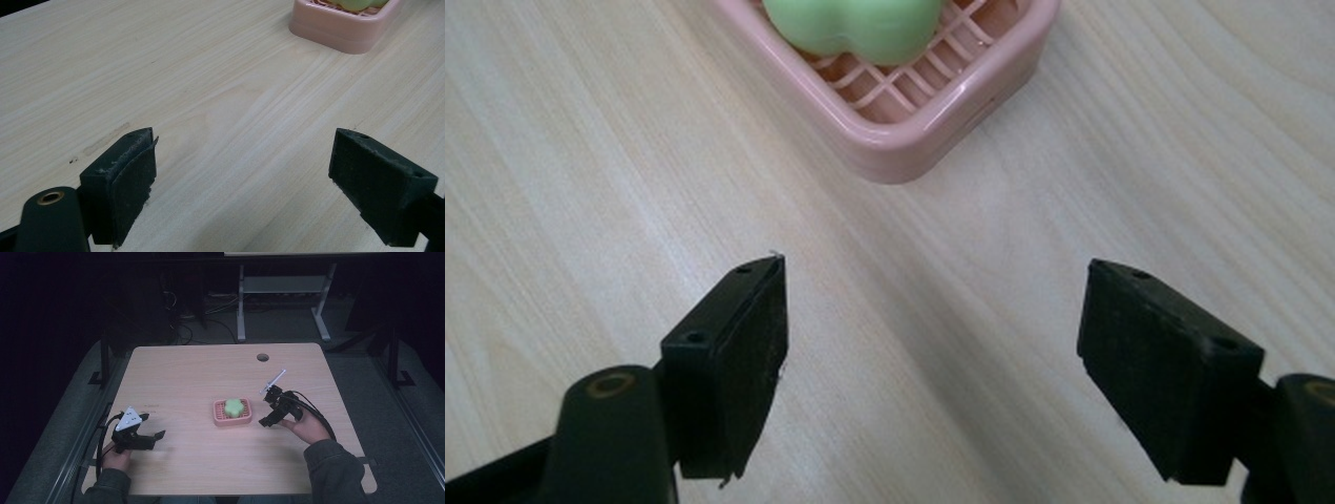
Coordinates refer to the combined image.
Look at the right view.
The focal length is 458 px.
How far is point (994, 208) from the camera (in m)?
0.164
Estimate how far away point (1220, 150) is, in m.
0.163
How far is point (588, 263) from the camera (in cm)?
16.7
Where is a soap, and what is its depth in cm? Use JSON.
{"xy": [855, 26], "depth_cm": 12.6}
